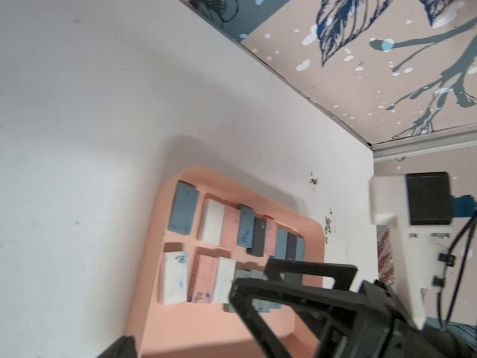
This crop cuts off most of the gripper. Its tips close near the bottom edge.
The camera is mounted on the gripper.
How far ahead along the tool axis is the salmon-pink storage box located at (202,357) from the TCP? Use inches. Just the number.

4.7

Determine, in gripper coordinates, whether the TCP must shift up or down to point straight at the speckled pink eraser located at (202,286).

down

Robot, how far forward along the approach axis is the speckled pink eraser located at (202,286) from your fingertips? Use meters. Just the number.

0.147

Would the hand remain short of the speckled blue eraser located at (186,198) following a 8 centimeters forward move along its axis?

Yes.

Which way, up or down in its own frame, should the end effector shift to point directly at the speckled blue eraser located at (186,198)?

down

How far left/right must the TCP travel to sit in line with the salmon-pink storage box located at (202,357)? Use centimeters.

6.7 left

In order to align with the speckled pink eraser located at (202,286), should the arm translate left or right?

left

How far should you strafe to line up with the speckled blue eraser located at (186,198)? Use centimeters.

8.1 left

